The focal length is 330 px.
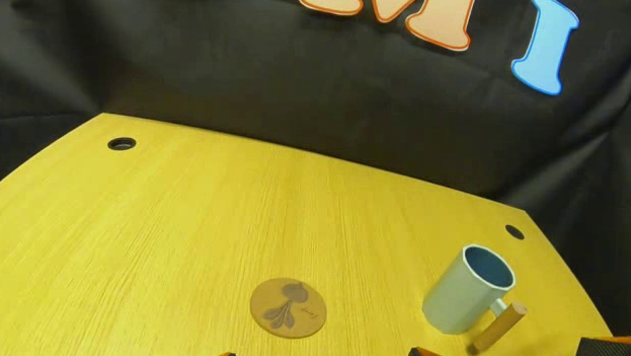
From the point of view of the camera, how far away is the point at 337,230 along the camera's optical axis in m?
0.457

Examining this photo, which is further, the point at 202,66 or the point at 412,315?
the point at 202,66

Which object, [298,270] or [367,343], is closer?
[367,343]

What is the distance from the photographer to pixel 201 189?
0.452 metres

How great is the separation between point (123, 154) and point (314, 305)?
0.409 m

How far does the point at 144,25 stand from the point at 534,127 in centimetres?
88.6

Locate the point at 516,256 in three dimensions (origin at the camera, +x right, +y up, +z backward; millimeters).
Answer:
(406, -165, -547)

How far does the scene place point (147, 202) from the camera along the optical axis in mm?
389

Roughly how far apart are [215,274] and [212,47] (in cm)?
46.2

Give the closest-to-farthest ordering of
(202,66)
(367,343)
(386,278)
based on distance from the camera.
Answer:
(367,343)
(386,278)
(202,66)

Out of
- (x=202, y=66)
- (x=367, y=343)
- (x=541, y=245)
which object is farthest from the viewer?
(x=541, y=245)

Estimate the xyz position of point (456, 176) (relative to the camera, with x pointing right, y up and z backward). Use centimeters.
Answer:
(33.4, 1.1, -72.3)

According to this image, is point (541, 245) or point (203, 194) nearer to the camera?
point (203, 194)

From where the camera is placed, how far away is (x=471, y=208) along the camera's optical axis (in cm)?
67.7

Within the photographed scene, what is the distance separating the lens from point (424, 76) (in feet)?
1.988

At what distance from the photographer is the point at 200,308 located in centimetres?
27.3

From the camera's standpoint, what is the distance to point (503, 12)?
0.537 m

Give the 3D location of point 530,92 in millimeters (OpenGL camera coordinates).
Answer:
(494, 250, -621)

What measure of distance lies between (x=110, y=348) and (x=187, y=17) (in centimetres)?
58.8

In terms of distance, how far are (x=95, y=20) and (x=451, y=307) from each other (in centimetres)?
80.7

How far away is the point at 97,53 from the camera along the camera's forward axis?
504 mm

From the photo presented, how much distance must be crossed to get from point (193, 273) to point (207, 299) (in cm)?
3.9

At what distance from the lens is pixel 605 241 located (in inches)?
25.23
